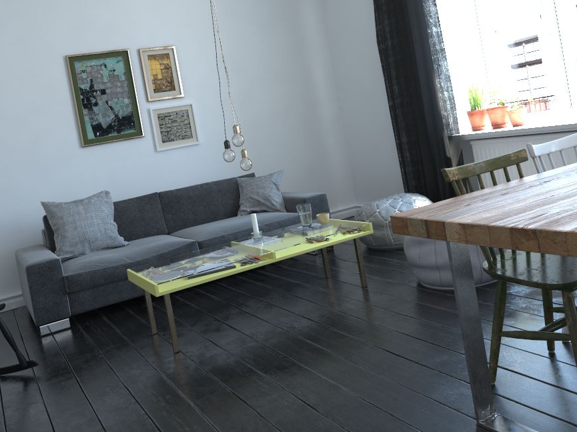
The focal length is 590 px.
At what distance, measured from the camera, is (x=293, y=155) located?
6096 millimetres

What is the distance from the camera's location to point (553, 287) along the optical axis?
6.29ft

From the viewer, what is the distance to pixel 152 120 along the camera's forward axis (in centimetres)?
533

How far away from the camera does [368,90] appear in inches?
230

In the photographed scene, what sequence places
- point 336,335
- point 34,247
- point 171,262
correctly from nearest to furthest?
point 336,335
point 34,247
point 171,262

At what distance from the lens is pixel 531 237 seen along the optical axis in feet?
5.05

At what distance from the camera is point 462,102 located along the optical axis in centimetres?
512

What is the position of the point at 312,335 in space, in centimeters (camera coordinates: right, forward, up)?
(12, 313, -61)

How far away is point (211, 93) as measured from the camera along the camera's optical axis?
18.4ft

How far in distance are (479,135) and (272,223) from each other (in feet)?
5.91

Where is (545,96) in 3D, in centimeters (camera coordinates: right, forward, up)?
(206, 468, 96)

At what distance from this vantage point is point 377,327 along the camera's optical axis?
3.07 metres

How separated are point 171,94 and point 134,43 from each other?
579 millimetres

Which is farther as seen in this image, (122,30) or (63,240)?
(122,30)

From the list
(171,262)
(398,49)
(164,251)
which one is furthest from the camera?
(171,262)

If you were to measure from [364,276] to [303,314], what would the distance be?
1.73 ft

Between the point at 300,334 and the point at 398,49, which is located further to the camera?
the point at 398,49

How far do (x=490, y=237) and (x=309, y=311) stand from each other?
1970 millimetres

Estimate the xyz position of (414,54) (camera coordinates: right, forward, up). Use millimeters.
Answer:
(1090, 4961, 1391)

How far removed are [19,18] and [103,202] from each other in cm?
175

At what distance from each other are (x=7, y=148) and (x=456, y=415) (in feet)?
13.6

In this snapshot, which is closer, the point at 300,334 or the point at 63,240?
the point at 300,334

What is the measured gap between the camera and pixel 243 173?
5831mm
